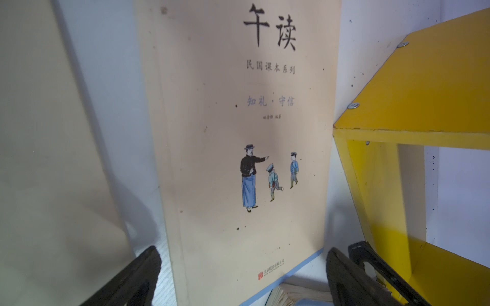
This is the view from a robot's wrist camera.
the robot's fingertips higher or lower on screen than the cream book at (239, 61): lower
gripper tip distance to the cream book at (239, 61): 11.0 centimetres
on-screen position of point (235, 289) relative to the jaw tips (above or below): below
